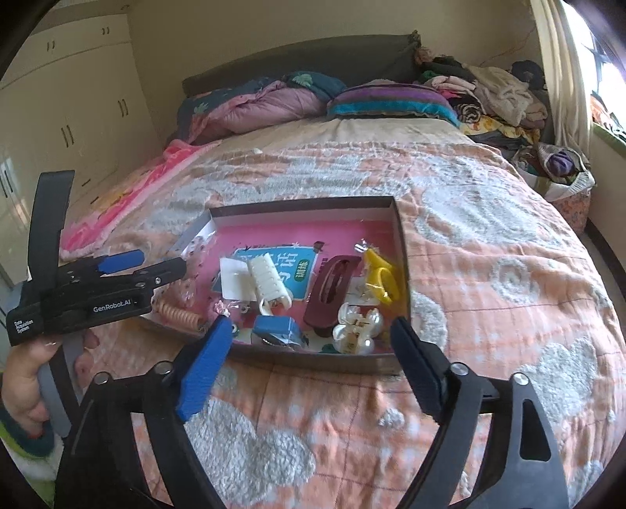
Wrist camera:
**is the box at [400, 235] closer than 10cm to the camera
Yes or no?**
no

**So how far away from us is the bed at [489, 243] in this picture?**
25.1cm

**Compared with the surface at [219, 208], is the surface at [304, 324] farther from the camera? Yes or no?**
no

